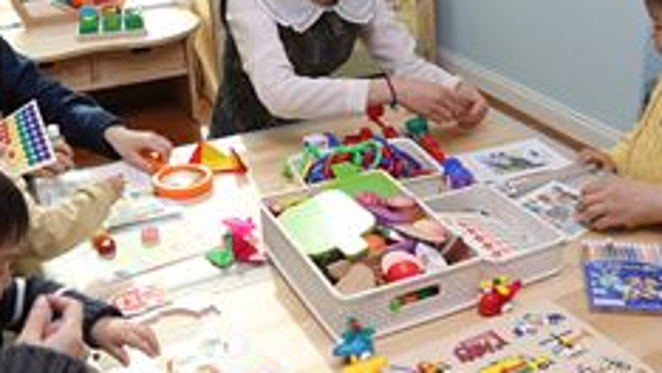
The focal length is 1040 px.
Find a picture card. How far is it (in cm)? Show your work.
Location: (513, 159)
Edges: (465, 165), (570, 159)
Size in the image = √((570 − 465)² + (165 − 159)²) = 105 px
Actual size ≈ 18.2 cm
Distance from the camera = focal length × actual size ÷ size in the image = 1040 × 18.2 ÷ 105 = 180.3 cm
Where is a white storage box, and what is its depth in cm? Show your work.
Location: (428, 286)
Edges: (278, 269), (561, 244)
Size in the image = √((561 − 278)² + (269 − 244)²) = 284 px
Actual size ≈ 37.6 cm
Distance from the camera = focal length × actual size ÷ size in the image = 1040 × 37.6 ÷ 284 = 137.7 cm
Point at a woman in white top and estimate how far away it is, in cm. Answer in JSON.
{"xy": [318, 15], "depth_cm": 216.2}
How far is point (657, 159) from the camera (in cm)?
187.5
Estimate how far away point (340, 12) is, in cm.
218.9
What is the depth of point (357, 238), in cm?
143.4
